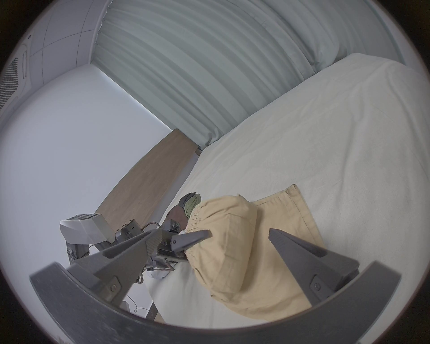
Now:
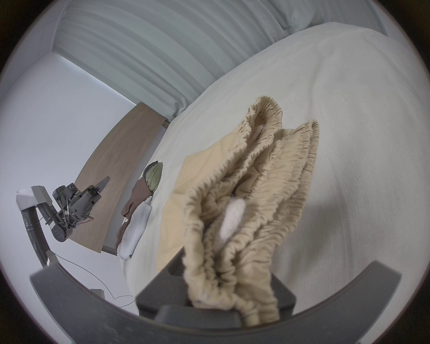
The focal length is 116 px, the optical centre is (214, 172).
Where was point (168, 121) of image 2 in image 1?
[200, 149]
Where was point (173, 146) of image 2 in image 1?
[212, 181]
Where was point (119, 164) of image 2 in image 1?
[153, 185]
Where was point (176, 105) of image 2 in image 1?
[209, 135]
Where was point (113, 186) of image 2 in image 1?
[145, 205]
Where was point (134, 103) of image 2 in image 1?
[170, 129]
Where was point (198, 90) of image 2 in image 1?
[231, 123]
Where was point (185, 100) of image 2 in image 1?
[218, 131]
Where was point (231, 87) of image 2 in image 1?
[268, 132]
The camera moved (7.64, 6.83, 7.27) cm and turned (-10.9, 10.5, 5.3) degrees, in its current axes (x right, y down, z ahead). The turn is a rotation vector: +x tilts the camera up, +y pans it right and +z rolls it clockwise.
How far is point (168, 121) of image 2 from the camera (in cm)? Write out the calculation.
Match in image 1: (200, 149)
Lens distortion: too large to triangulate
Depth ≈ 133.1 cm
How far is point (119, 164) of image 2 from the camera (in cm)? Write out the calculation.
Match in image 1: (153, 185)
Lens distortion: too large to triangulate
Depth ≈ 82.9 cm
